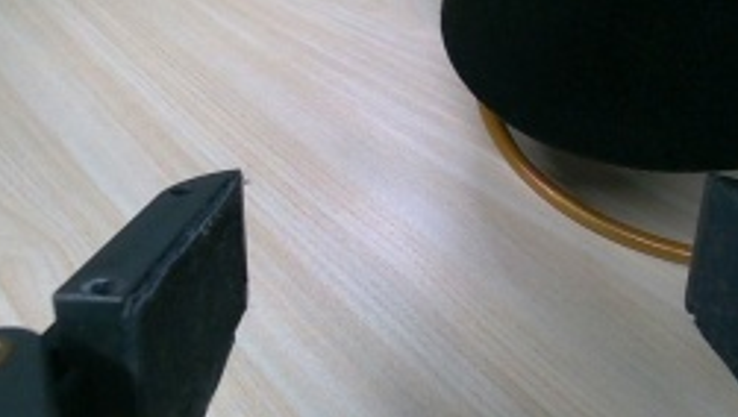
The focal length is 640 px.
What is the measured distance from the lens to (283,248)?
19.2 cm

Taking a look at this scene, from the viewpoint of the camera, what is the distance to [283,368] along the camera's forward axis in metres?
0.170

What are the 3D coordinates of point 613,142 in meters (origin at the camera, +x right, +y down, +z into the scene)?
(0.052, -0.014, 0.131)

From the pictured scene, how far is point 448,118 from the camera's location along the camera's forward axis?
0.214 m

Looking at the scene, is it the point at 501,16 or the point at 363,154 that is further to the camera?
the point at 363,154

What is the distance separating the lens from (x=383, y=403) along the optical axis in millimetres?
161

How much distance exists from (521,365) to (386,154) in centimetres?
8.1

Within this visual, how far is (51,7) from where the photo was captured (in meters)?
0.289

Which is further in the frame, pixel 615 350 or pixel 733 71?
pixel 615 350

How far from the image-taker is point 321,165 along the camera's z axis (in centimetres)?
20.9

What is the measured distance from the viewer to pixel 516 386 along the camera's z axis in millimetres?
158

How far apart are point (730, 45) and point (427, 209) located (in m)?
0.101

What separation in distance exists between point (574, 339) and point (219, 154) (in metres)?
0.128

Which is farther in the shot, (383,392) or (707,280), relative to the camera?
(383,392)

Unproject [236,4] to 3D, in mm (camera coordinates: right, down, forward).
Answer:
(-56, -88, 272)

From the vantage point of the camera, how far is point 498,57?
5.95 inches
